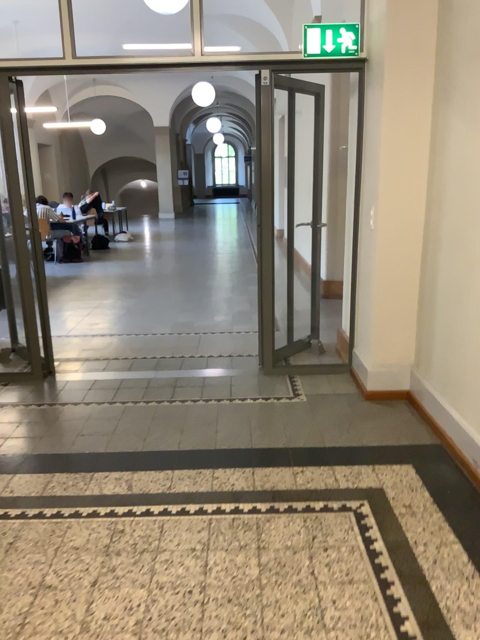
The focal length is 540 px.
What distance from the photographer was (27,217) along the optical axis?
390cm

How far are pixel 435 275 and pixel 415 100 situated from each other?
102 cm

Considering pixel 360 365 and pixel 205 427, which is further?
pixel 360 365

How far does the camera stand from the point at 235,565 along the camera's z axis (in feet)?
6.71

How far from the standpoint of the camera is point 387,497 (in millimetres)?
2441

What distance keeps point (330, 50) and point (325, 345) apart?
7.32 ft

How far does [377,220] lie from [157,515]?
213 centimetres

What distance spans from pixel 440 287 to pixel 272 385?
1.34 m

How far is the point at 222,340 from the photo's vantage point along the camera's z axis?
4734 mm

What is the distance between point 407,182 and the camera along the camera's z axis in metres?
3.20

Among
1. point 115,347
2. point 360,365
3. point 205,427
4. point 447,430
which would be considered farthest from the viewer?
point 115,347

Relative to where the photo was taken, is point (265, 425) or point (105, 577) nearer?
point (105, 577)

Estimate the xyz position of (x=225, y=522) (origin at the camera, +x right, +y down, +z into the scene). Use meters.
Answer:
(-0.06, 0.90, 2.30)

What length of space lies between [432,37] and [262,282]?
1824 mm

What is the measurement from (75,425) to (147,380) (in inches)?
30.7

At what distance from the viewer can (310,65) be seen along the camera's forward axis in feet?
11.3

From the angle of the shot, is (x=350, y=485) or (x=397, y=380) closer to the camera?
(x=350, y=485)

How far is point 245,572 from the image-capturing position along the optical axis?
2.00 metres

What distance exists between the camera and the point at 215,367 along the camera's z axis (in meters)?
4.11

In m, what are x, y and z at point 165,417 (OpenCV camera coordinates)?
(-0.46, 0.64, 3.30)

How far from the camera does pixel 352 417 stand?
3234 millimetres

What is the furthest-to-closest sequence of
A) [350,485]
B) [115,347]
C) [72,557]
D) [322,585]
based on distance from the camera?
1. [115,347]
2. [350,485]
3. [72,557]
4. [322,585]

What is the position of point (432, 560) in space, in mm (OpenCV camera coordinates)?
(739, 943, 2043)
